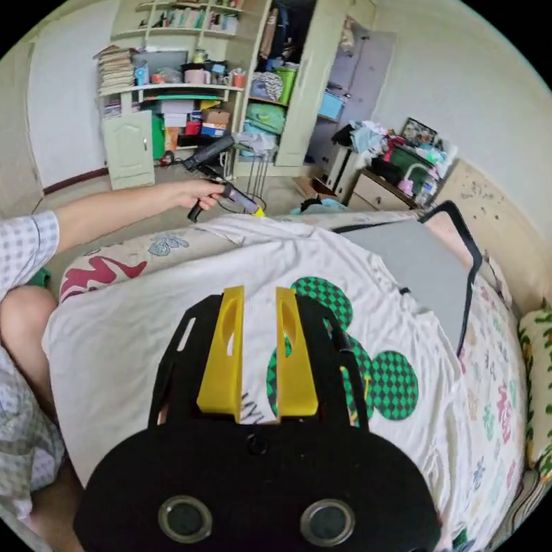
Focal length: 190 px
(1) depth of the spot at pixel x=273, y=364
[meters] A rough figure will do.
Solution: approx. 0.24 m
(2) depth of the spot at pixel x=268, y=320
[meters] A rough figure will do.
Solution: approx. 0.29 m
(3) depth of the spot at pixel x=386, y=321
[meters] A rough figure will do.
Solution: approx. 0.35 m
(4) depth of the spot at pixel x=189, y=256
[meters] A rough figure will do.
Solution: approx. 0.35 m
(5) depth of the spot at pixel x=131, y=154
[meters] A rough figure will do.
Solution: approx. 1.15 m
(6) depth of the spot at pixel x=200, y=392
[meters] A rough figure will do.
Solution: approx. 0.06 m
